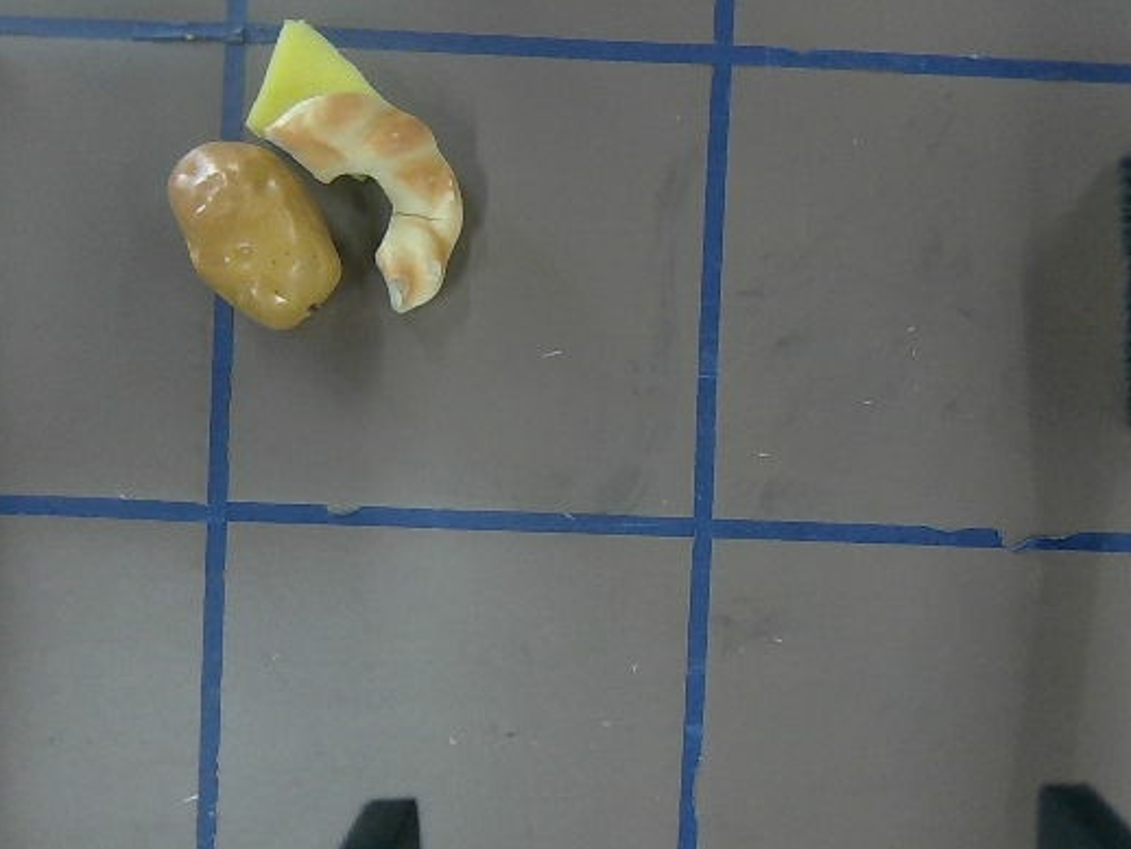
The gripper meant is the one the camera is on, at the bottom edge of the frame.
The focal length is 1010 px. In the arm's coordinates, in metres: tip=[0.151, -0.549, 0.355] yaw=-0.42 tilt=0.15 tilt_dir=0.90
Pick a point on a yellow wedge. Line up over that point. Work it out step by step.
Yellow wedge: at (295, 75)
Where the gripper would land: (653, 591)
Gap right in the picture ≈ -0.159 m
Gap up in the picture ≈ 0.246 m
Picture right, in the arm's axes = (cos(yaw), sin(yaw)) = (cos(-0.42), sin(-0.42)) = (0.913, -0.408)
Picture up, in the arm's axes = (-sin(yaw), cos(yaw)) = (0.408, 0.913)
Move = gap right × picture right + gap up × picture up = -0.159 × (0.913, -0.408) + 0.246 × (0.408, 0.913) = (-0.045, 0.289) m
Goal = tip + move = (0.151, -0.549) + (-0.045, 0.289) = (0.106, -0.260) m
Distance to move = √((-0.045)² + 0.289²) = 0.292 m
Lined up to begin with (within 0.02 m)? 0.292 ≥ 0.02, so no
